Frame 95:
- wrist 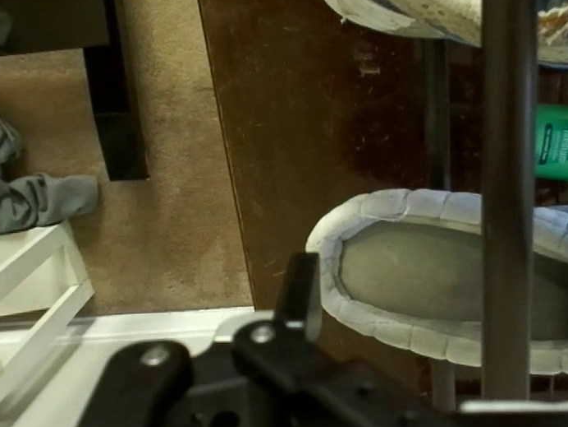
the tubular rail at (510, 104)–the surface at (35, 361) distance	127 cm
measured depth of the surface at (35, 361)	126 cm
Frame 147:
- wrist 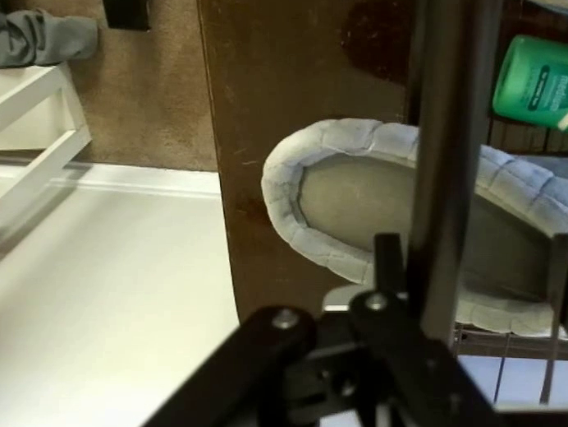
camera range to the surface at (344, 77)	45 cm
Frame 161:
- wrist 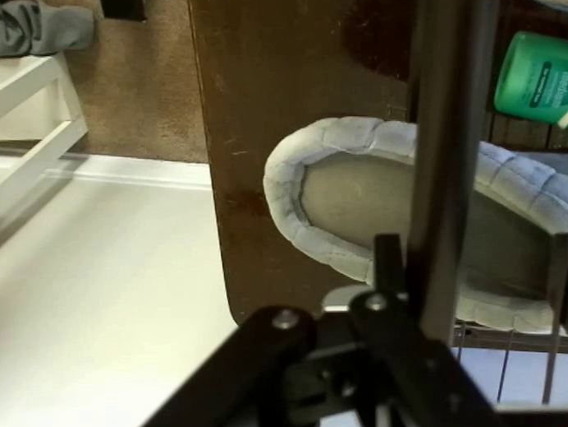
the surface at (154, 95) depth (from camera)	138 cm
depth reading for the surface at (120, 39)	132 cm
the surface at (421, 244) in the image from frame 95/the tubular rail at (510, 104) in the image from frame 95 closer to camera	The tubular rail at (510, 104) in the image from frame 95
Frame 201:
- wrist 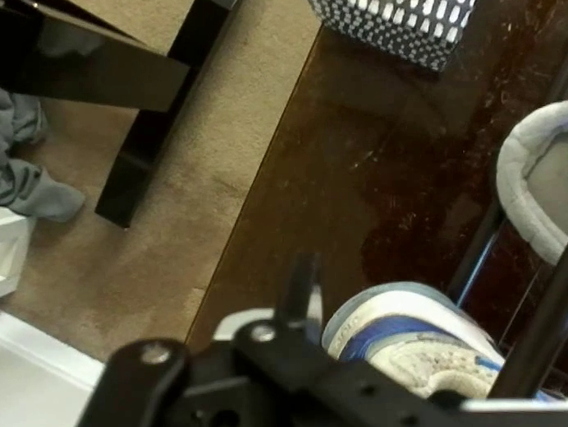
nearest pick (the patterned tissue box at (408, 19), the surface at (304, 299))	The surface at (304, 299)
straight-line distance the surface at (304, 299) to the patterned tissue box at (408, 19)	28 cm
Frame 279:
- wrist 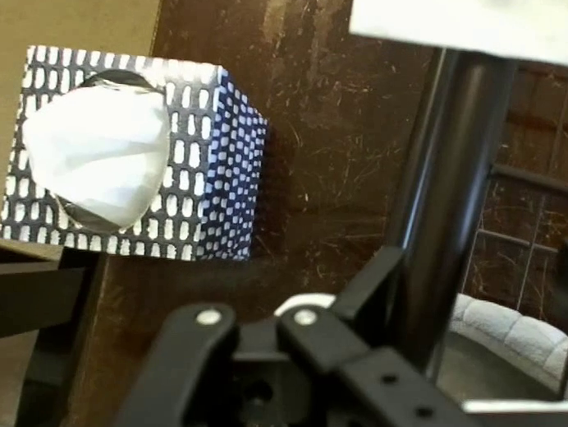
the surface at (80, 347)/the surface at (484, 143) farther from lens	The surface at (80, 347)
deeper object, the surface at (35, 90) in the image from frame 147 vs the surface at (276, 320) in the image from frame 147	The surface at (35, 90) in the image from frame 147
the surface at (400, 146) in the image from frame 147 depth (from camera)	26 cm
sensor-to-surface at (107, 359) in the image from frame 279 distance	48 cm
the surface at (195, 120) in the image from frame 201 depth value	135 cm
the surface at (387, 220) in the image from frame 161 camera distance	28 cm
